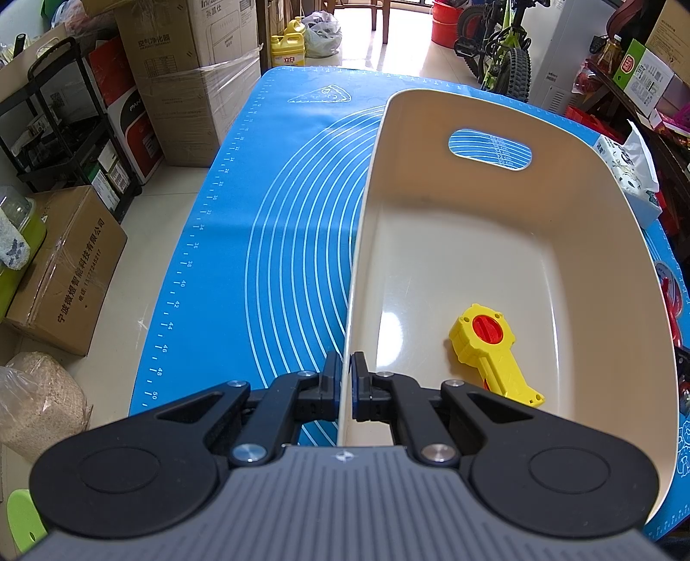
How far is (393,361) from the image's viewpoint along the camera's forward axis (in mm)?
231

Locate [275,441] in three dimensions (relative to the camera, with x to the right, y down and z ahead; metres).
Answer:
(-0.015, 0.034, 0.062)

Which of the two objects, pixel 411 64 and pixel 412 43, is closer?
pixel 411 64

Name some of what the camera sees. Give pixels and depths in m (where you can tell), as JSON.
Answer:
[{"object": "beige plastic bin", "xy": [496, 242], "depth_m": 0.286}, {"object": "bicycle", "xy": [500, 48]}, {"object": "blue mat", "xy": [276, 207], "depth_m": 0.299}, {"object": "red disc", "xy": [488, 329], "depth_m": 0.217}, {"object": "black rack", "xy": [65, 130]}]

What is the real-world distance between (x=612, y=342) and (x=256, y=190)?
1.148ft

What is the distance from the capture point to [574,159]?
0.22 meters

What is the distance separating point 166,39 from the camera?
0.54m

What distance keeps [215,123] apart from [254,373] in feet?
2.78

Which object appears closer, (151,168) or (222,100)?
(222,100)

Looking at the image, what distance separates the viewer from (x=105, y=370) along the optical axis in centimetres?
62.4

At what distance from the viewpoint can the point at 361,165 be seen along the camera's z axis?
0.33 meters

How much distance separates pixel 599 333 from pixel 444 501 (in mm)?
245

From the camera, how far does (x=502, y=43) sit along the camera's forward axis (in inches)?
27.24

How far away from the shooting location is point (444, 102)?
0.22 meters

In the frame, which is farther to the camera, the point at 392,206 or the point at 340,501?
the point at 392,206

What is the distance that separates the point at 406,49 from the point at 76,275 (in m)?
1.96

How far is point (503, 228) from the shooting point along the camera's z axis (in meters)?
0.29

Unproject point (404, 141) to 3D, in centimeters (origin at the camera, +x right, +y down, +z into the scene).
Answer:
(4.9, -11.8, 24.8)
